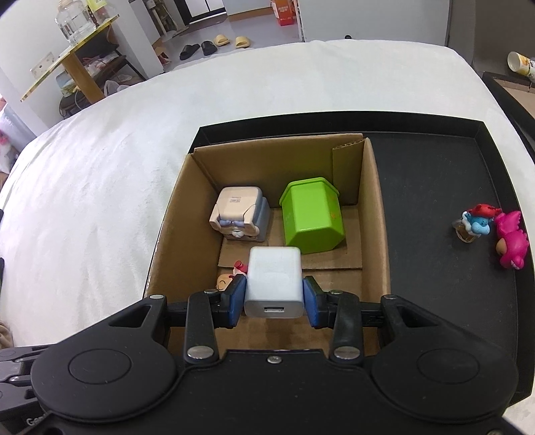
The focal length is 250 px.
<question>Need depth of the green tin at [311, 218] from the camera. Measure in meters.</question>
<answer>About 0.195 m</answer>
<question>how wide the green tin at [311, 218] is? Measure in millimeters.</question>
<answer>About 50 mm</answer>
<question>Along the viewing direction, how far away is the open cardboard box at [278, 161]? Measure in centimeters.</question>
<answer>About 20.1 cm</answer>
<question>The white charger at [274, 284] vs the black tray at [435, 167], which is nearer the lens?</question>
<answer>The white charger</answer>
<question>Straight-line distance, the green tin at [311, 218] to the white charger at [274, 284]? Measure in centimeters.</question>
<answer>About 8.2 cm</answer>
